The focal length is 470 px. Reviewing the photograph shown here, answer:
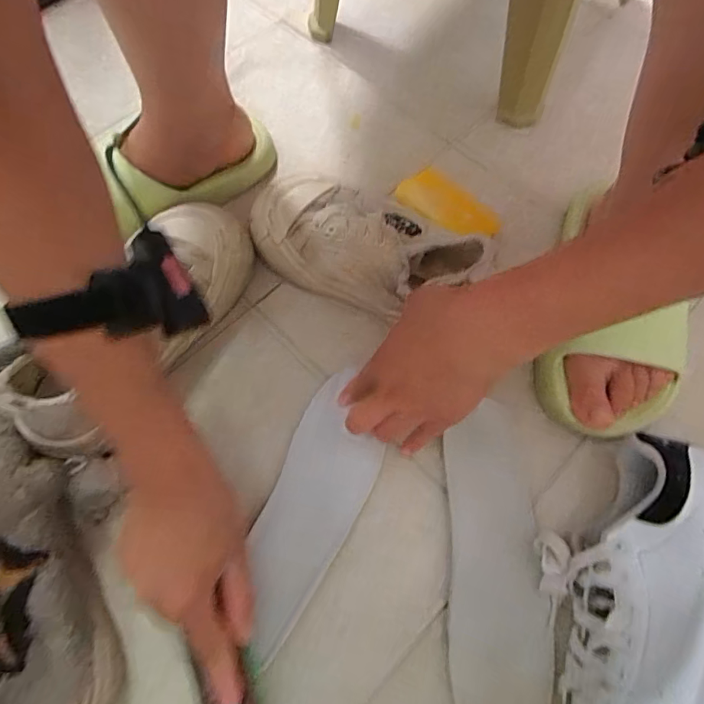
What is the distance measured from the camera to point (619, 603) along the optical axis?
30.8 cm

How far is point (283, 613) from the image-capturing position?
13.69 inches

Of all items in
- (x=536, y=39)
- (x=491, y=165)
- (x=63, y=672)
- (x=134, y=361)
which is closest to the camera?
(x=134, y=361)

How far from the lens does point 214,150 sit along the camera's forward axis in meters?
0.456

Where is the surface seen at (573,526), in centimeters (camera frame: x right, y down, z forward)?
(17.2, 13.5, 36.7)

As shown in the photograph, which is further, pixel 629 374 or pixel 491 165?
pixel 491 165

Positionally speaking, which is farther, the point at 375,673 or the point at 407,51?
the point at 407,51

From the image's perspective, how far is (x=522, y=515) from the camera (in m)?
0.371

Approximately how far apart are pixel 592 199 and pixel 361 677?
45.7 centimetres

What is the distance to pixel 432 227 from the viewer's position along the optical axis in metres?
0.419

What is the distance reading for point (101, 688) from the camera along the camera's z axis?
317 millimetres

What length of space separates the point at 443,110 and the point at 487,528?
0.465 m

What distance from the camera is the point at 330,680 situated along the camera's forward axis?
0.337 metres

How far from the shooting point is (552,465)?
392 mm

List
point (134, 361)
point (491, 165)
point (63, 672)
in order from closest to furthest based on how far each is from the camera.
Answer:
point (134, 361)
point (63, 672)
point (491, 165)

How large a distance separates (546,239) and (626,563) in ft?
1.001

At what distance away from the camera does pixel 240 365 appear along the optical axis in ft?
1.434

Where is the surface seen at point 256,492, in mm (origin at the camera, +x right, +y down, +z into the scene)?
(-79, 116, 391)

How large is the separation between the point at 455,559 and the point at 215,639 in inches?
7.01

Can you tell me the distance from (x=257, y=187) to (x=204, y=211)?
100mm

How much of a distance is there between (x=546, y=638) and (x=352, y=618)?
0.140 meters

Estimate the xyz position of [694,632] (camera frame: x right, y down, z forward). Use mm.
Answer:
(197, 161, 272)

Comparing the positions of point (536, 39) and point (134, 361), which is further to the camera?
point (536, 39)
